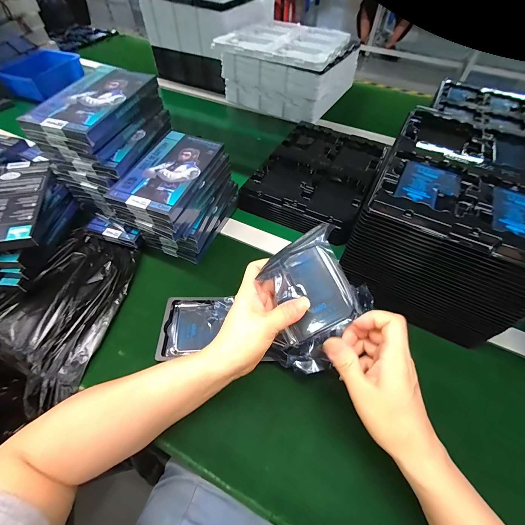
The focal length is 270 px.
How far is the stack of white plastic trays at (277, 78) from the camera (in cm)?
76.7
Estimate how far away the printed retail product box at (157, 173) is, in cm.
38.8
